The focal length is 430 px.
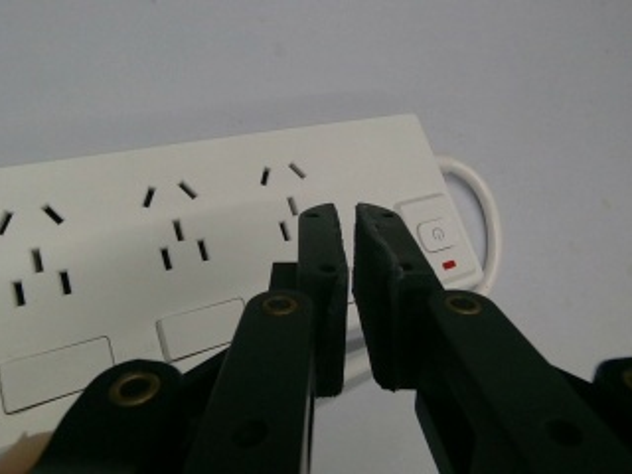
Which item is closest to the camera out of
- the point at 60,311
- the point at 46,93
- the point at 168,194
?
the point at 60,311

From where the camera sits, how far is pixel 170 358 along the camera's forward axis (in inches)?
5.38

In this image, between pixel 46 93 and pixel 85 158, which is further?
pixel 46 93

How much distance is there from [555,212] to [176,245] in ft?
0.697

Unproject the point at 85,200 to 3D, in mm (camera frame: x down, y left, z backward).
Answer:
(-12, 77, -144)

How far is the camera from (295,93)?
212 millimetres

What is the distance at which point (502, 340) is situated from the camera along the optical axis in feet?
0.214

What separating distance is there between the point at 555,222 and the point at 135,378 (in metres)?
0.248

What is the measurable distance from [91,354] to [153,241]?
0.040m

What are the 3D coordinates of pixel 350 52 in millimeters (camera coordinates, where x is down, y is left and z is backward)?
(-100, -19, -232)

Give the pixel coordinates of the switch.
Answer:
[435,234]

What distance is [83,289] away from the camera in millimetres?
135

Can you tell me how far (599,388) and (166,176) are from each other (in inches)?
5.55

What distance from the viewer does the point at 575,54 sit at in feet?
1.003

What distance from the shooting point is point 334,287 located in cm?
7.8

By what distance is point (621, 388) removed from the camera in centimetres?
5.8

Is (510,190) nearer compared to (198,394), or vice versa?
(198,394)

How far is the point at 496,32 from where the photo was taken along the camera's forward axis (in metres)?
0.281
